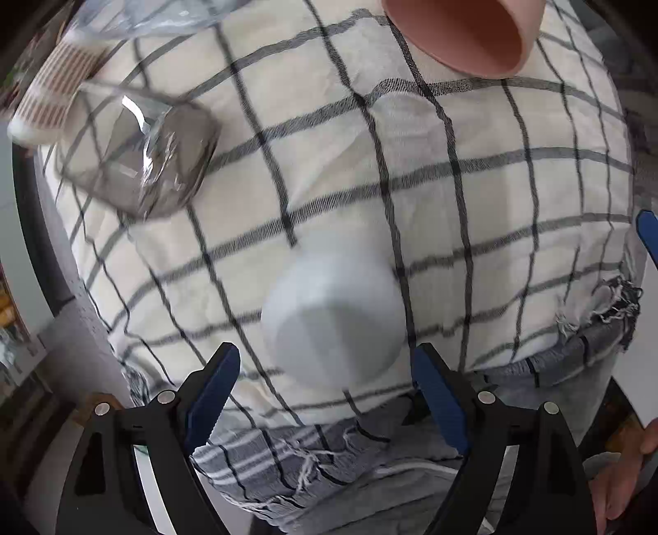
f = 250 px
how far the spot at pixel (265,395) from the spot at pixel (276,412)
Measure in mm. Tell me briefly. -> Just about 28 mm.
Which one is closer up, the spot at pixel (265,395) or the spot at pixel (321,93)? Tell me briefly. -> The spot at pixel (321,93), I think.
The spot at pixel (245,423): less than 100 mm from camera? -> no
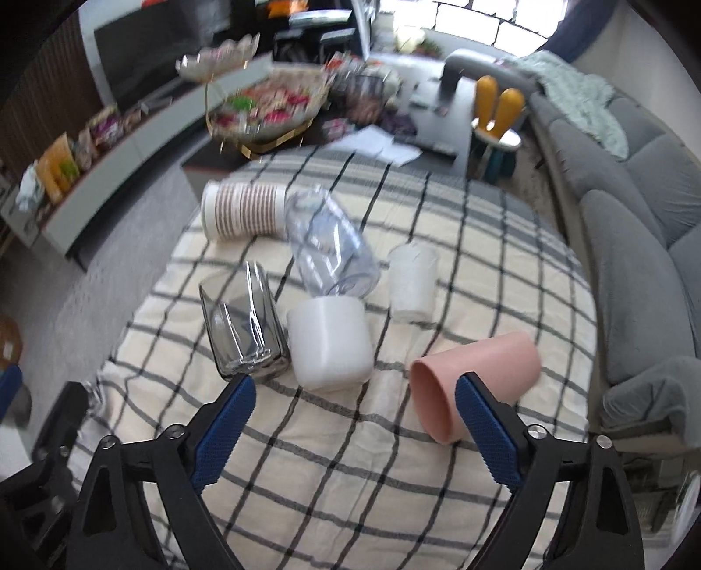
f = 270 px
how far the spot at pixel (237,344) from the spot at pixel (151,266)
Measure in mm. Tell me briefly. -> Just about 1018 mm.
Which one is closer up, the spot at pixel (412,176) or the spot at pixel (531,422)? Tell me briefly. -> The spot at pixel (531,422), I think.
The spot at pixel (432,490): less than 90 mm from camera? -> no
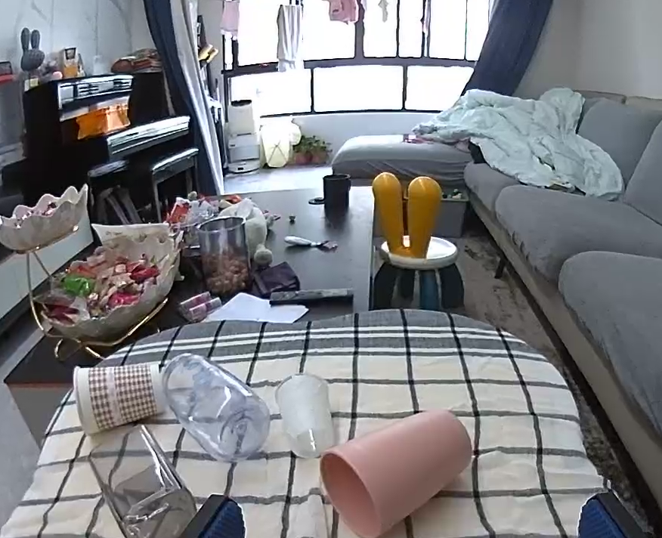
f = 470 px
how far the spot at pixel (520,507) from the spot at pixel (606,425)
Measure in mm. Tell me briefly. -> Just about 890 mm.
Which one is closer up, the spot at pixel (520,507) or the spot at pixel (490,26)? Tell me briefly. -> The spot at pixel (520,507), I think.
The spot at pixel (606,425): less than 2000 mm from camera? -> yes
